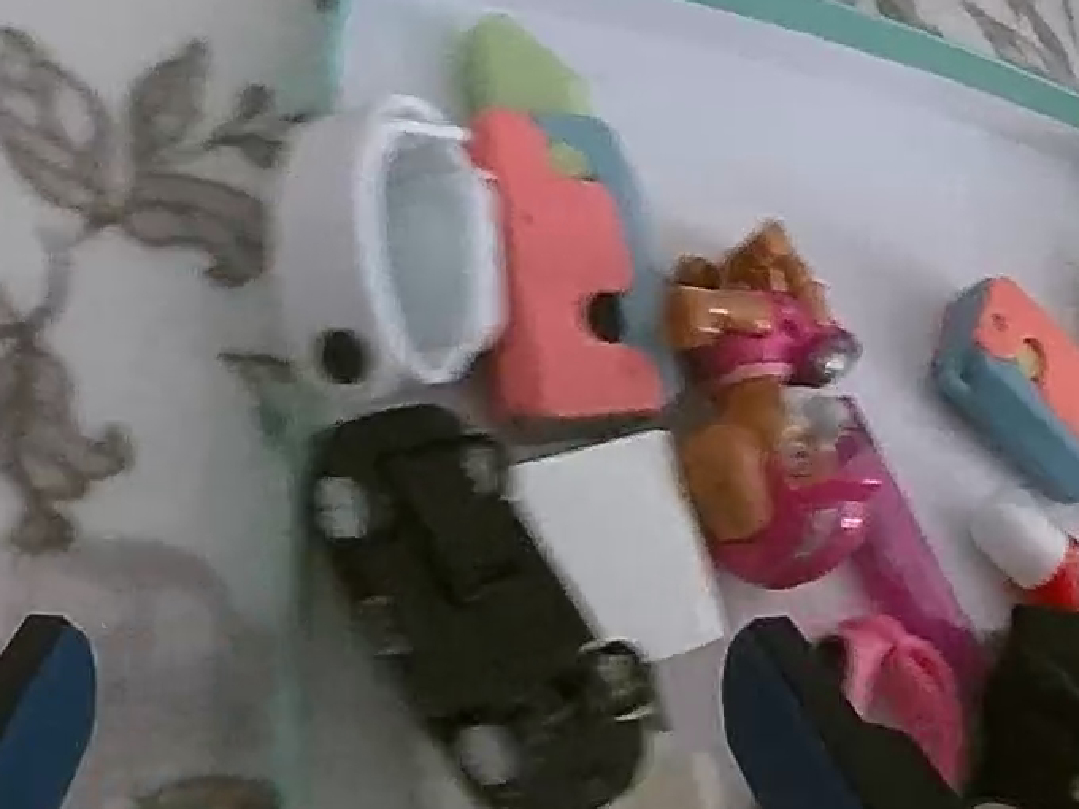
To get to the tray at <922, 167>, does the black toy car need to travel up or down in the frame?
up
From the camera's view, to reach the tray at <922, 167>, which way must the black toy car travel horizontally?
right
In camera depth, does carrying the black toy car to the tray at <922, 167> take it farther from the lens or closer to the lens?
farther
